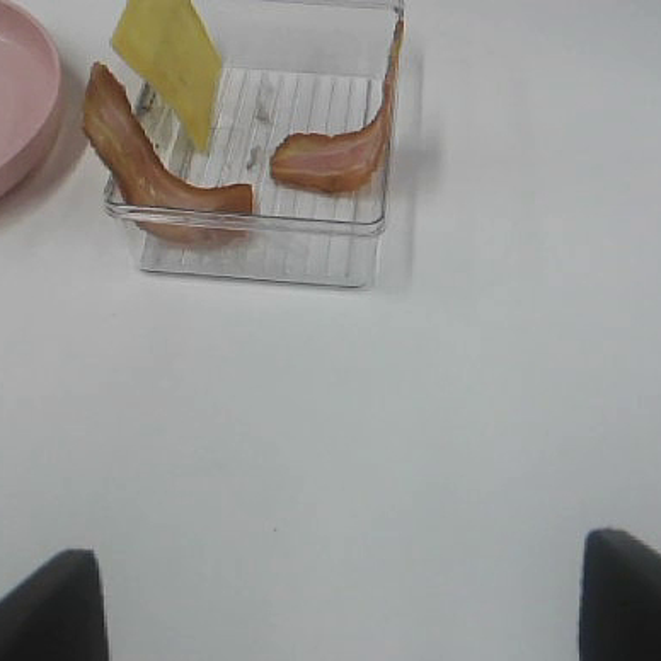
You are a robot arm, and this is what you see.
Along the direction of approach, how far does the cheese at column 169, row 58 lie ahead of the tips? 385 millimetres
What direction, left or right, puts the gripper in line with the cheese at column 169, row 58? Left
Looking at the wrist camera feed, what's the up/down separation between the cheese at column 169, row 58 and the gripper's pointing line? Up by 69 millimetres
